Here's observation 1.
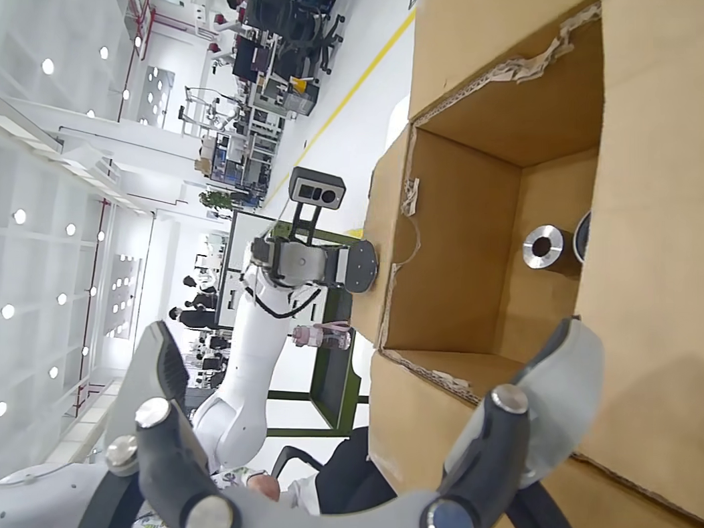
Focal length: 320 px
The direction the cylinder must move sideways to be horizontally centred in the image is left.
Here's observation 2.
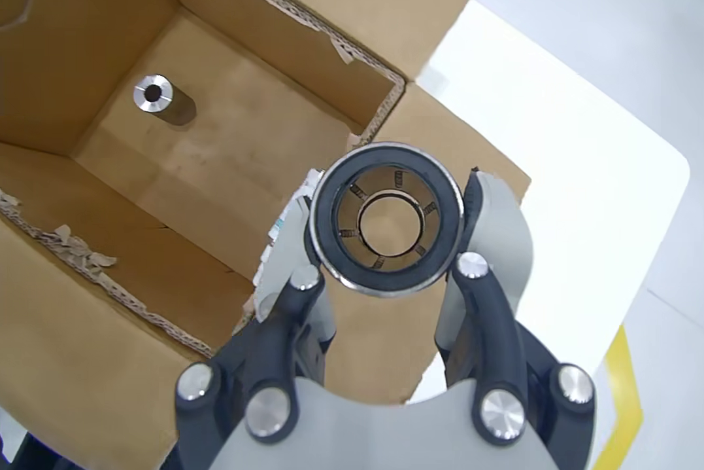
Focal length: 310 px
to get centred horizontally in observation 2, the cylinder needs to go right.
